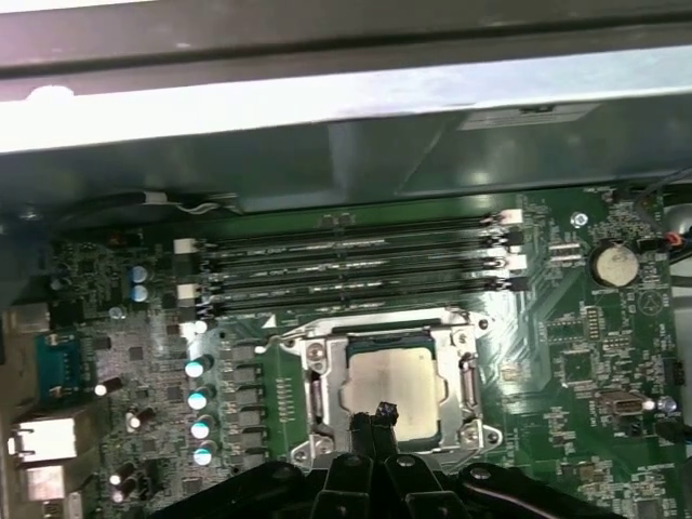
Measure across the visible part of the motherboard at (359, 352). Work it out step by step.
True span ≈ 31.0 cm
Edge pixels: (35, 352), (676, 352)
Apparent span = 676 - 35 = 641 px
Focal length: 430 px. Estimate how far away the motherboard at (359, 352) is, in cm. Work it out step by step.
Distance from the camera = focal length * true span / apparent span = 430 * 31.0 / 641 = 20.8 cm
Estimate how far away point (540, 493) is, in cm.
9.9
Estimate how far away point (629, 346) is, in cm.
21.2
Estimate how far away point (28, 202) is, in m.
0.14
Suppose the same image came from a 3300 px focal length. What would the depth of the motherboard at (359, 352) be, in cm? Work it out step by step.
Distance from the camera = focal length * true span / apparent span = 3300 * 31.0 / 641 = 159.6 cm
